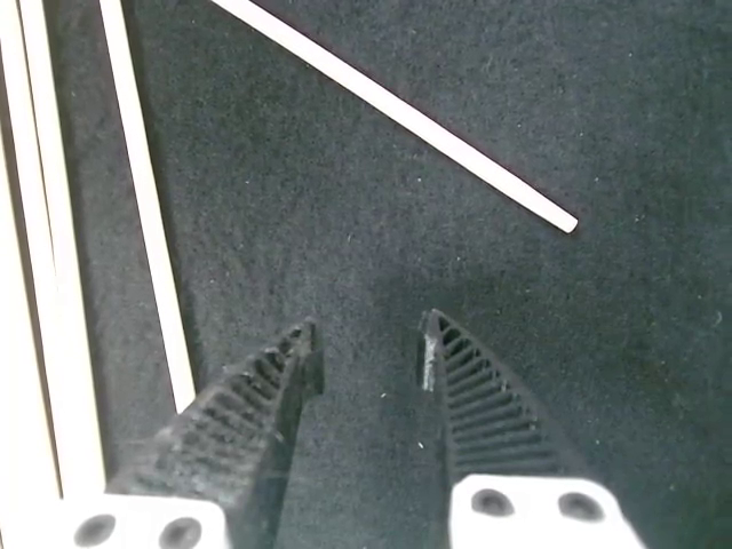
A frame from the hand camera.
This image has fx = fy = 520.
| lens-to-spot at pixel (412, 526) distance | 158mm. |
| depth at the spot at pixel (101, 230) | 161mm. |
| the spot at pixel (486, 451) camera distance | 93mm. |
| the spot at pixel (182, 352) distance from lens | 160mm. |
